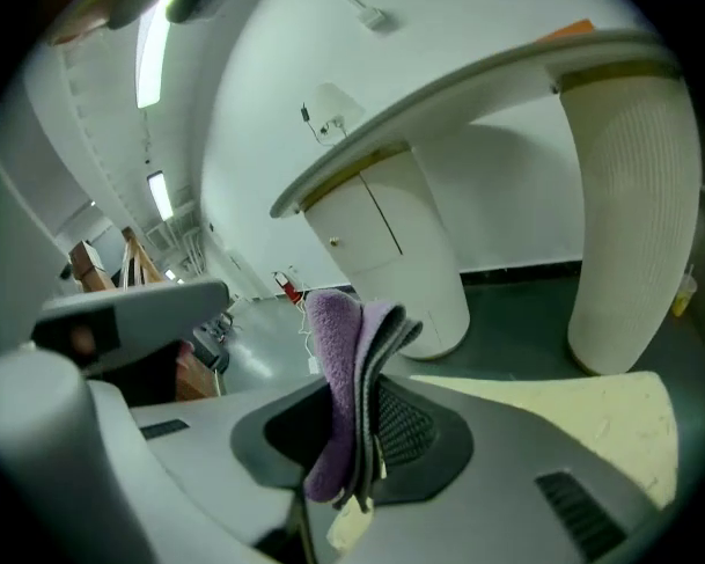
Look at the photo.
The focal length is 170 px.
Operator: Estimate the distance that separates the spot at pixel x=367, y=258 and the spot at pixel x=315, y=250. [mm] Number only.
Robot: 1077
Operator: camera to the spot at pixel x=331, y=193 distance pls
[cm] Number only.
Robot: 38.7
